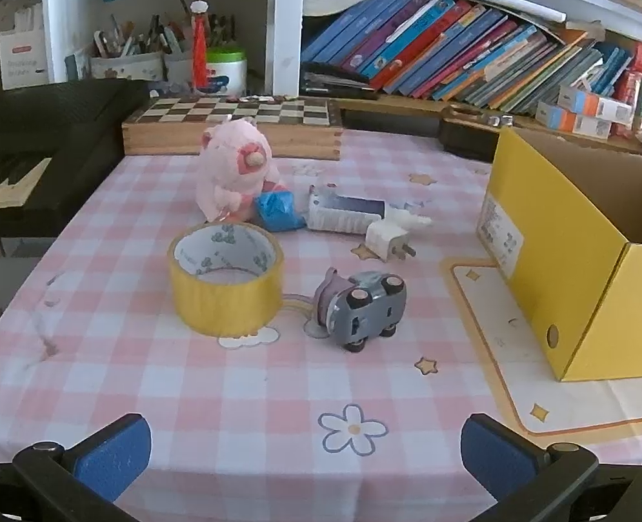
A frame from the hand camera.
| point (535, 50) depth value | 74.3 cm |
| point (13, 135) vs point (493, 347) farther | point (13, 135) |
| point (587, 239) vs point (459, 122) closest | point (587, 239) |
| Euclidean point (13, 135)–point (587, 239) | 68.6 cm |
